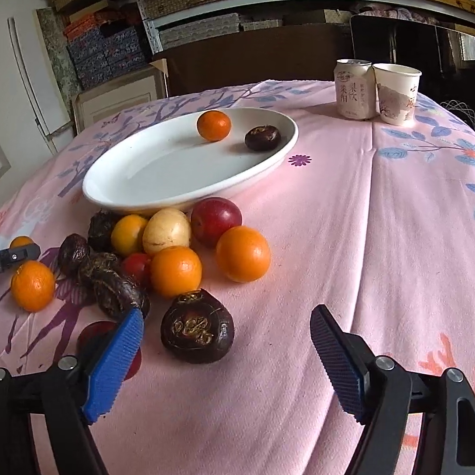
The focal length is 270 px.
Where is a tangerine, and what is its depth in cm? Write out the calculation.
Location: (213, 125)
Endpoints: (197, 130), (231, 121)
Span in the image = √((231 − 197)² + (130 − 121)²) = 35 px
True span ≈ 4.5 cm
Distance from the camera = focal length × true span / span in the image = 270 × 4.5 / 35 = 34.7 cm
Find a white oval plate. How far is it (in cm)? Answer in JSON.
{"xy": [156, 173], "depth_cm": 31.6}
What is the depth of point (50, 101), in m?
1.154
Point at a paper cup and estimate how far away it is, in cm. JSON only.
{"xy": [398, 92], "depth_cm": 26.8}
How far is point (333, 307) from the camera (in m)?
0.150
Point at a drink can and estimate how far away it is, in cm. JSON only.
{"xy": [355, 90], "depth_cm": 31.1}
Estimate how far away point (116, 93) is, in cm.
117.5
